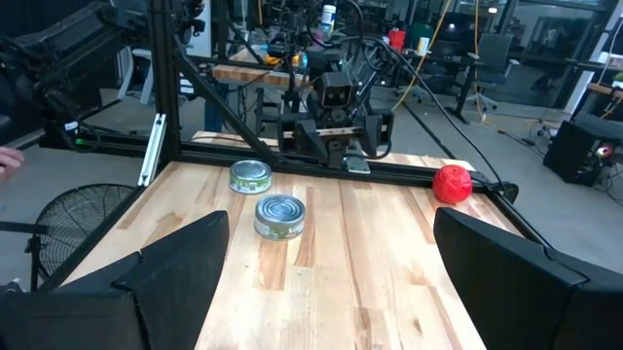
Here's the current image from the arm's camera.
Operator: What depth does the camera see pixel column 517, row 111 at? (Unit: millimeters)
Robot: 4875
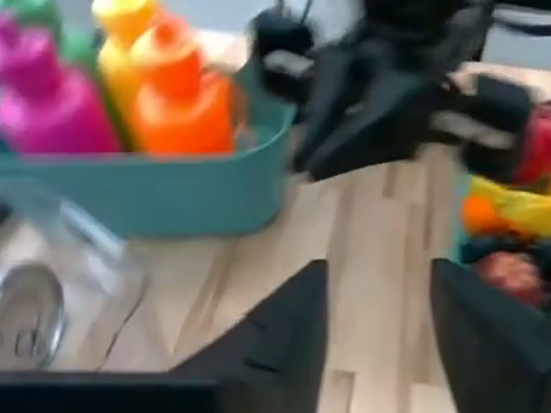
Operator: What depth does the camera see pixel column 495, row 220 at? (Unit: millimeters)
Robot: 349
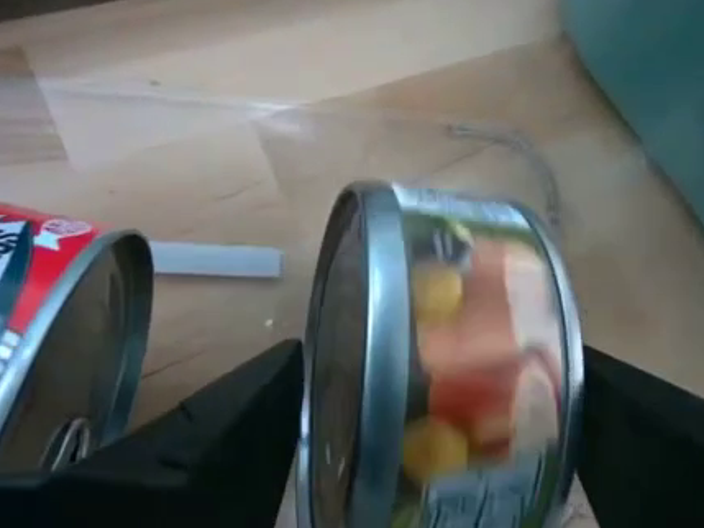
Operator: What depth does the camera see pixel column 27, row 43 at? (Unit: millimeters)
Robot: 162
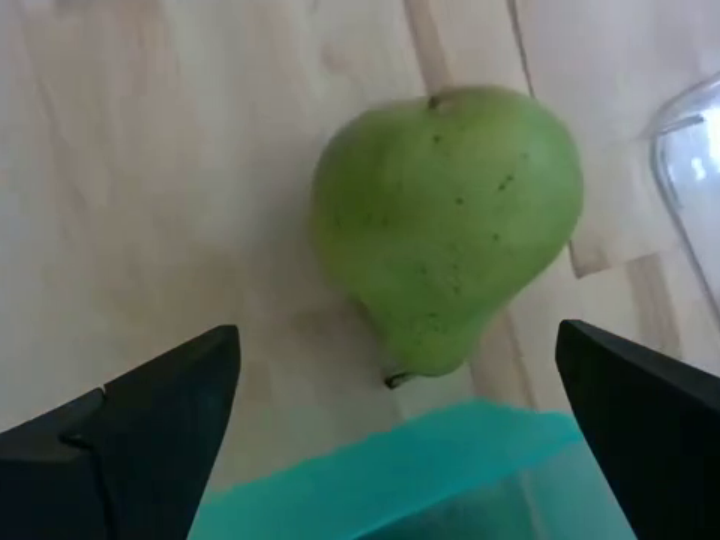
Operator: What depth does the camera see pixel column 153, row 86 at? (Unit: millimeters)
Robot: 171
